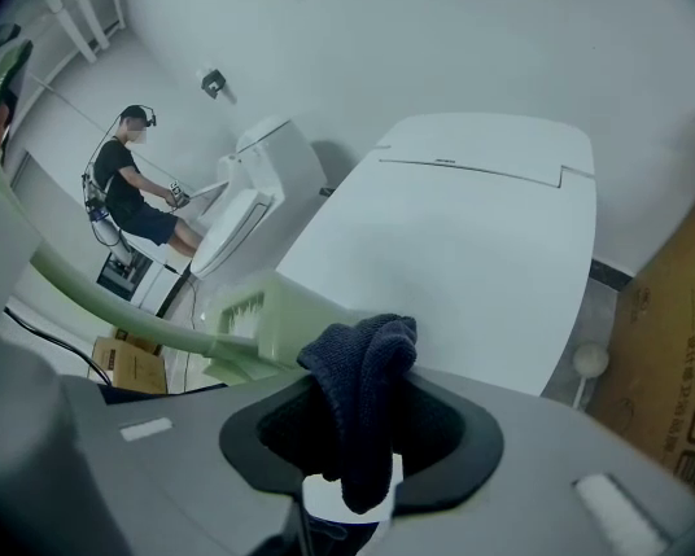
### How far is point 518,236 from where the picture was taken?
Point 518,236 lies at roughly 15.5 cm from the camera.

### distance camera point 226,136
The distance between the lens and point 226,136 is 156.9 cm.

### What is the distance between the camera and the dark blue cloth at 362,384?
The distance between the lens and the dark blue cloth at 362,384 is 8.5 cm.

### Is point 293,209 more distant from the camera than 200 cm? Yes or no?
no

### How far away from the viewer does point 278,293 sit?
Point 278,293 has a depth from the camera of 12.5 cm.

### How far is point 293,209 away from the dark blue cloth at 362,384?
The real-world distance between point 293,209 and the dark blue cloth at 362,384 is approximately 80.4 cm.

